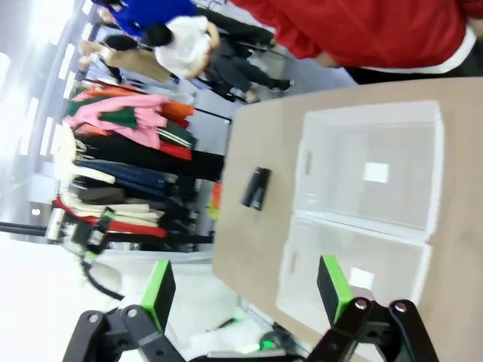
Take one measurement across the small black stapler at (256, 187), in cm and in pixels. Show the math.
Physical size ≈ 5.5 cm
Opposite edges: (247, 185), (266, 190)
Size in pixels = √((266 - 247)² + (190 - 185)²) = 20 px
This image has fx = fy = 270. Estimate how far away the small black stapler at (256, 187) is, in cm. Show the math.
Distance from the camera = focal length · physical size / size in pixels = 270 · 5.5 / 20 = 74.2 cm
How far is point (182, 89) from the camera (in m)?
3.63
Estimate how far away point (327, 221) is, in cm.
48.7
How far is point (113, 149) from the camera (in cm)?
154.1
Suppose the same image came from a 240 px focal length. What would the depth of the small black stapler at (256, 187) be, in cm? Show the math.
Distance from the camera = focal length · physical size / size in pixels = 240 · 5.5 / 20 = 66.0 cm
